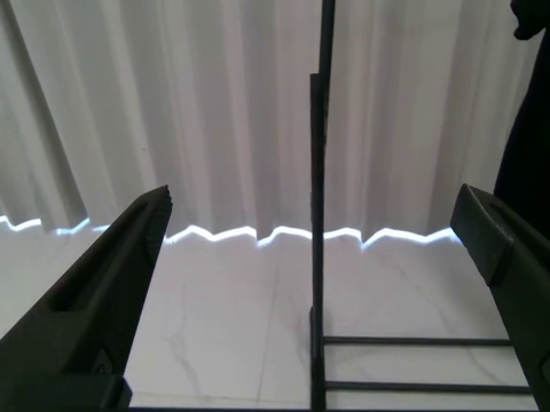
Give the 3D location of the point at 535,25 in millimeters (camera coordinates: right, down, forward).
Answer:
(479, -332, 667)

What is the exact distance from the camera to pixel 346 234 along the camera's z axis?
150.7 centimetres

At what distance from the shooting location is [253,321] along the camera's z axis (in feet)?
3.74

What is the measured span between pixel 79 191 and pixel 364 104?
125.3 centimetres

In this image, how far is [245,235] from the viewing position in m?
1.52

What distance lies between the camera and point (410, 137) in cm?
127.1

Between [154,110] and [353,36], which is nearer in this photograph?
[353,36]

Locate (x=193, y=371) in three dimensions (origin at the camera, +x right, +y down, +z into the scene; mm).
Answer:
(-218, 444, 992)

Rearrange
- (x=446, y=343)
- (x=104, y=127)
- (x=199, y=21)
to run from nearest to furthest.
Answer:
(x=446, y=343)
(x=199, y=21)
(x=104, y=127)

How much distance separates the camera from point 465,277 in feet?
4.14

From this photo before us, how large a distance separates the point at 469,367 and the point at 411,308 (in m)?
0.23

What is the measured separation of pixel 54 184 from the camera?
152.7 cm

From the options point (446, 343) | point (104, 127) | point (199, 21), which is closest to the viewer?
point (446, 343)

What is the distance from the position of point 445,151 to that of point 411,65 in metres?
0.32

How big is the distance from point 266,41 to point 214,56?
0.18 m

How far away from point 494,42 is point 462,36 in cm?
9.7

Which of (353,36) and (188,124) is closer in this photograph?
(353,36)

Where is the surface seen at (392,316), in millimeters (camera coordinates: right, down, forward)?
(362, 341, 1132)

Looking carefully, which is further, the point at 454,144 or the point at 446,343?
the point at 454,144

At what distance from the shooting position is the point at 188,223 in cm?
161.0

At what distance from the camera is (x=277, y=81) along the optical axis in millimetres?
1255

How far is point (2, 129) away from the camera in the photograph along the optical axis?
4.790 ft

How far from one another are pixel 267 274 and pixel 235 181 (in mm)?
400
